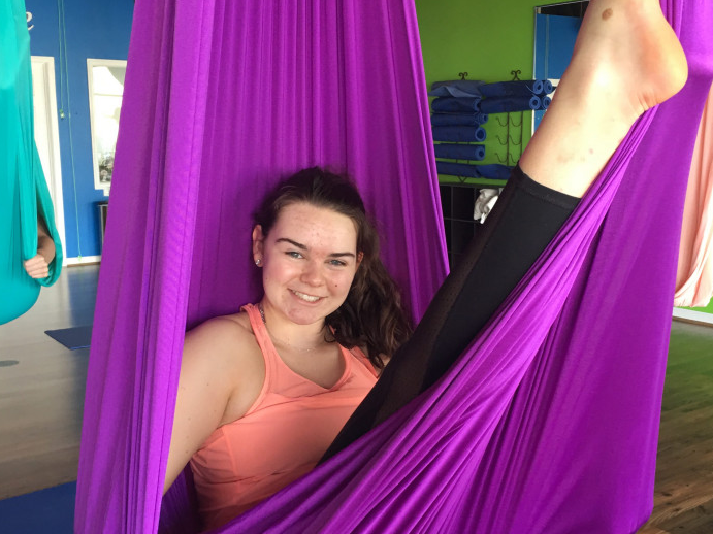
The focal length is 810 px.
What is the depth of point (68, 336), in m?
3.989
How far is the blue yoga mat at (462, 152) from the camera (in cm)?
539.8
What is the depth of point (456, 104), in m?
5.301
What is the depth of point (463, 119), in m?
5.293
